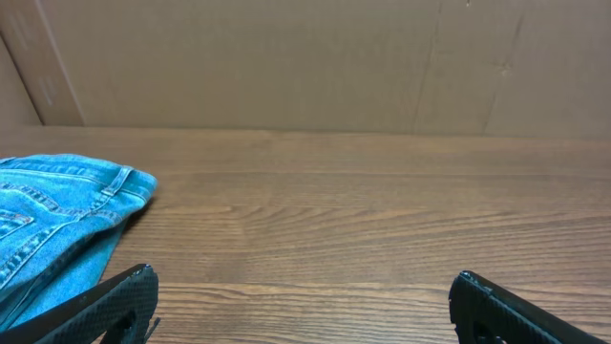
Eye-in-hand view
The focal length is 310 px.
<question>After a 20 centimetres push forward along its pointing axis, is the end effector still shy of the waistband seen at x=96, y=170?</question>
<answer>Yes</answer>
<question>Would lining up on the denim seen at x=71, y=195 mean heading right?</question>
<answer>No</answer>
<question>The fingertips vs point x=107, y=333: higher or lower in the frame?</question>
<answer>In the frame, the fingertips appear higher than point x=107, y=333.</answer>
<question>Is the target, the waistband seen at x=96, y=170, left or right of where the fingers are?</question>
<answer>That's left.</answer>
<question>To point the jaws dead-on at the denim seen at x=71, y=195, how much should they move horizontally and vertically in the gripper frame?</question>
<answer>The gripper should go 25.8 centimetres left and 9.9 centimetres down.</answer>
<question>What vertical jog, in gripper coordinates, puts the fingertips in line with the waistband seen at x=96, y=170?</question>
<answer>Move 8.6 centimetres down.</answer>
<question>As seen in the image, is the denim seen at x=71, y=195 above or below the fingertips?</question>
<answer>In the image, the denim seen at x=71, y=195 is above the fingertips.</answer>
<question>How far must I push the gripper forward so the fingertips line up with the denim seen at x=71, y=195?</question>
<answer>That'd be 22.1 centimetres.</answer>
